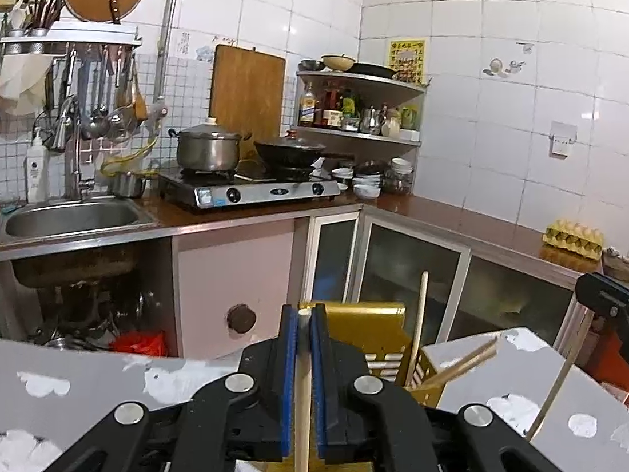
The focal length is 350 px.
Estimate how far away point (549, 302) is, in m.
1.073
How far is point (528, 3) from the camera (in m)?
1.319
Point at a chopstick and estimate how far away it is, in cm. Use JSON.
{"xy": [481, 353], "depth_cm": 25.1}
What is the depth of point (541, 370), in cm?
46.7
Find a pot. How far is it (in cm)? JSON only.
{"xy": [288, 152], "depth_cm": 147.0}
